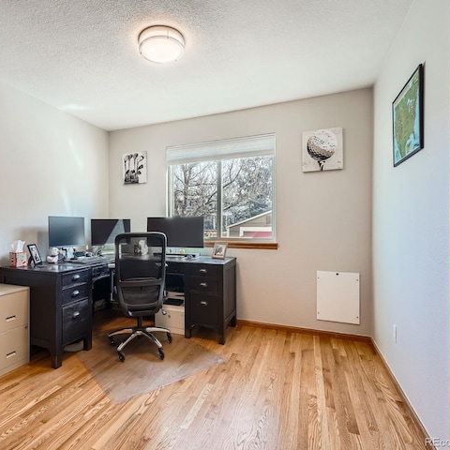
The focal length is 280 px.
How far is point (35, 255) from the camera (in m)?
2.780
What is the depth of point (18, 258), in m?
2.631
